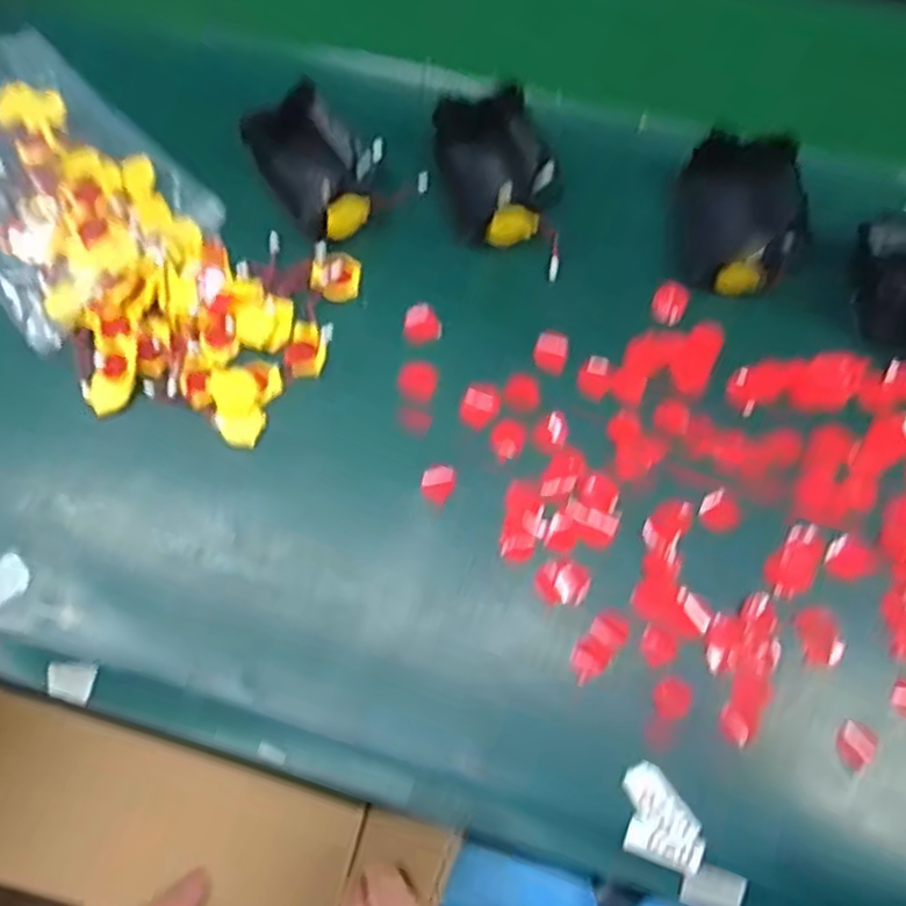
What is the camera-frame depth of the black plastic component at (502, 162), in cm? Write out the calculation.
Opposite edges: (436, 104), (488, 242)
Real size across the view ≈ 7.5 cm
Size in the image = sqrt((488 - 436)^2 + (242 - 104)^2) = 147 px
Focal length ≈ 800 px
Depth = focal length * real size / size in the image = 800 * 7.5 / 147 = 40.8 cm
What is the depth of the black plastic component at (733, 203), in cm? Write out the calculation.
Opposite edges: (724, 130), (724, 295)
Real size across the view ≈ 8.1 cm
Size in the image = 295 - 130 = 165 px
Depth = focal length * real size / size in the image = 800 * 8.1 / 165 = 39.3 cm
